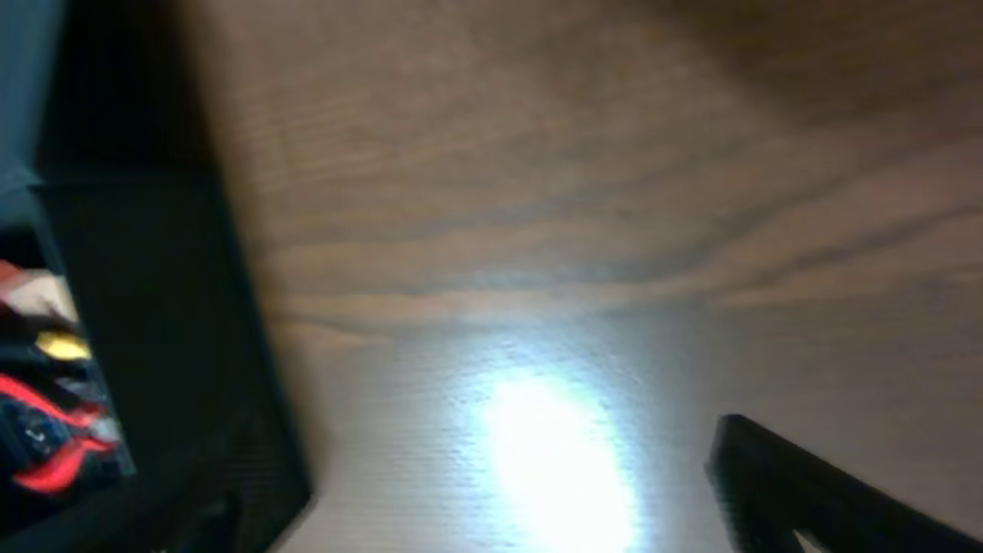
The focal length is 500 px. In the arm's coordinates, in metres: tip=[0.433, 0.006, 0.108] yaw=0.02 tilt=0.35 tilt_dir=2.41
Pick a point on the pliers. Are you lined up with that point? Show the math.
Pliers: at (49, 476)
Where the gripper would land: (562, 304)
Offset right in the picture: about -0.285 m
Offset up in the picture: about -0.117 m
Picture right, in the arm's axes = (cos(yaw), sin(yaw)) = (cos(0.02), sin(0.02)) = (1.000, 0.020)
Picture up, in the arm's axes = (-sin(yaw), cos(yaw)) = (-0.020, 1.000)
Move = offset right * picture right + offset up * picture up = -0.285 * (1.000, 0.020) + (-0.117) * (-0.020, 1.000) = (-0.283, -0.123) m
Goal = tip + move = (0.433, 0.006) + (-0.283, -0.123) = (0.150, -0.117) m
Distance to move = sqrt((-0.283)^2 + (-0.123)^2) = 0.309 m
Lined up (within 0.02 m)? 0.309 >= 0.02, so no
